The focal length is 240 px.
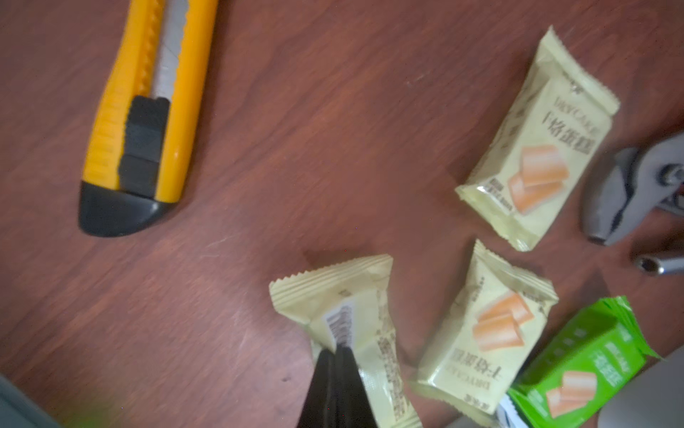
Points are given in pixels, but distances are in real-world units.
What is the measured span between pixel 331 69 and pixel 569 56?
0.368ft

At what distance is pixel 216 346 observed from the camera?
119mm

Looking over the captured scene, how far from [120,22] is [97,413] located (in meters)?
0.17

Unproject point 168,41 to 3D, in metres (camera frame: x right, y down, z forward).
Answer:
(-0.064, -0.063, 0.090)

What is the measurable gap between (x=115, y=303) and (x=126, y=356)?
0.03m

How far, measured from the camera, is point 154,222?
0.323ft

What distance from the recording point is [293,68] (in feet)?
0.35

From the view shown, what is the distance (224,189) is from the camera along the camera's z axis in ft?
0.36

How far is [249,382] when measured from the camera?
12.5cm

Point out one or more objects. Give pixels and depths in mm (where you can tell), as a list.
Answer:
- pale yellow packet (356,307)
- yellow utility knife (149,111): 89 mm

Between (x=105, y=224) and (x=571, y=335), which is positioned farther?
(x=571, y=335)

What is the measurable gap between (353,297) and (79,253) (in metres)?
0.12

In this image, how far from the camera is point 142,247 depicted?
10.9 centimetres

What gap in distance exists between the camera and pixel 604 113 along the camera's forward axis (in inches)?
4.39

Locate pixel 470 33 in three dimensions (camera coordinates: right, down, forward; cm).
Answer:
(6.4, -8.3, 11.4)

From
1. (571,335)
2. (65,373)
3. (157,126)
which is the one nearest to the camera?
(157,126)

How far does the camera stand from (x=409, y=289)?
0.13 meters

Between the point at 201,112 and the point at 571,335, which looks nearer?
the point at 201,112
